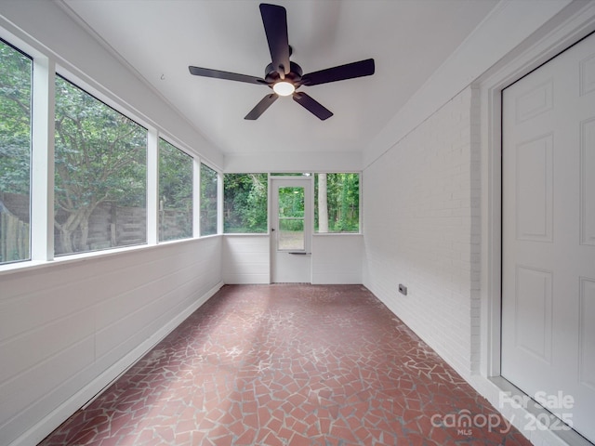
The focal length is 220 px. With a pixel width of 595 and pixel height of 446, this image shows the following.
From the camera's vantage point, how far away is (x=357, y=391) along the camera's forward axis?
5.29ft

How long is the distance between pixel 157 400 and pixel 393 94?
3.39 meters

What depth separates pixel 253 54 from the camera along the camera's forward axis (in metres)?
1.82

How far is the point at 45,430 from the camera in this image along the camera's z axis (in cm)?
126

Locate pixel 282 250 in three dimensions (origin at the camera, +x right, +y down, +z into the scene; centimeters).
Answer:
(-32, 57, 462)

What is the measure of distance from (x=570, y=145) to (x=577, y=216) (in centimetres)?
39

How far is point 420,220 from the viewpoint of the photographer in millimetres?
2383

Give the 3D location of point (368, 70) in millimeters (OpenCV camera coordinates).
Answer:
(509, -1095, 1586)

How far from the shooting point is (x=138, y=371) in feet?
6.02

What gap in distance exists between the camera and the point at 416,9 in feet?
4.63

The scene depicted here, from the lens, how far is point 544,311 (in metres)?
1.33

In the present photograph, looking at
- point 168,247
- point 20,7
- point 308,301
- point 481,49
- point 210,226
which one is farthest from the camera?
point 210,226

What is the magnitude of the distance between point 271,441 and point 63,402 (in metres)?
1.32

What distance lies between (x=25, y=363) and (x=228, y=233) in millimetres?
3344

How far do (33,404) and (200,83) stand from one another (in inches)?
103

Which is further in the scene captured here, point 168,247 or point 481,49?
point 168,247

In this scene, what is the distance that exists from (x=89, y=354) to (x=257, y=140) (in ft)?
10.9

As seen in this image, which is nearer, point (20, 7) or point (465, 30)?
point (20, 7)

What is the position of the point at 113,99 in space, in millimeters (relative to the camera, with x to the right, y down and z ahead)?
(-1529, -1025, 1845)

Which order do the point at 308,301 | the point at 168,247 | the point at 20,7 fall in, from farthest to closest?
the point at 308,301, the point at 168,247, the point at 20,7

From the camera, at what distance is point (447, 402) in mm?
1523

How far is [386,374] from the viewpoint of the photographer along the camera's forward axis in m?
1.79
